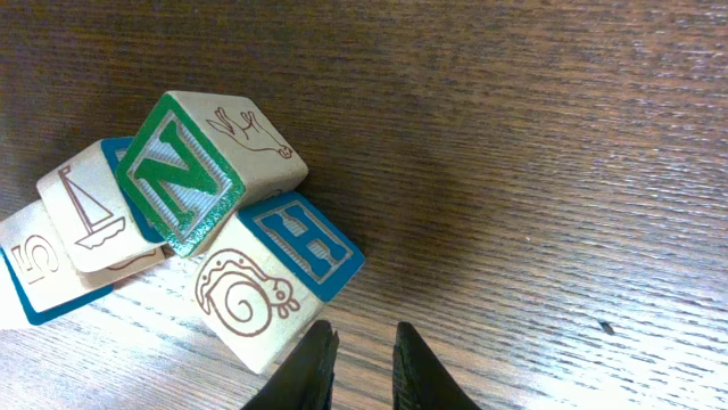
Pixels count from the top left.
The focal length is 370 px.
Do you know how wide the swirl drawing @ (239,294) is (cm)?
2.1 cm
